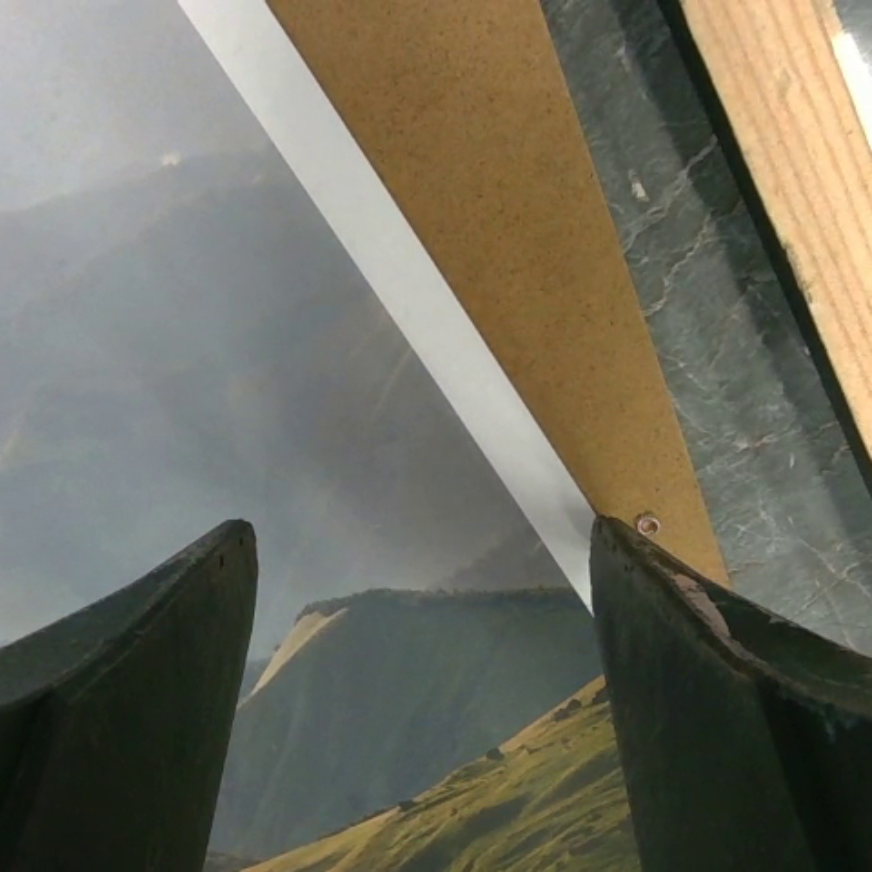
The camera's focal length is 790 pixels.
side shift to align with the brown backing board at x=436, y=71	Right 0.3 centimeters.
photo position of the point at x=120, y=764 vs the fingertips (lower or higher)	Lower.
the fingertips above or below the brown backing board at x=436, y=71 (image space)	Below.
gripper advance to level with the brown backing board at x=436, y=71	4.5 centimeters.
